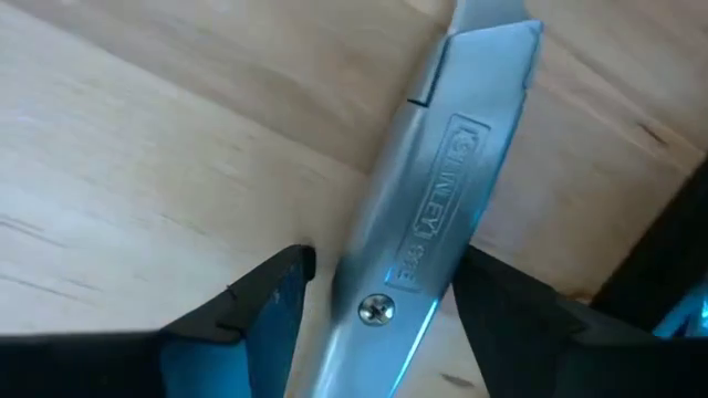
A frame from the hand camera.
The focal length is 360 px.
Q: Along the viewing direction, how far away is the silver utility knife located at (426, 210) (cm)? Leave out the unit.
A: 8.3
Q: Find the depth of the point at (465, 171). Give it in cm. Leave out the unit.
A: 8.1
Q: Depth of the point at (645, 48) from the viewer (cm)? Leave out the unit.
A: 9.3
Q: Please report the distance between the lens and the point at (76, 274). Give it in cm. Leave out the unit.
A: 10.2
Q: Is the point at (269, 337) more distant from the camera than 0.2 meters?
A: no
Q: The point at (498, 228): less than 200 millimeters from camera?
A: yes
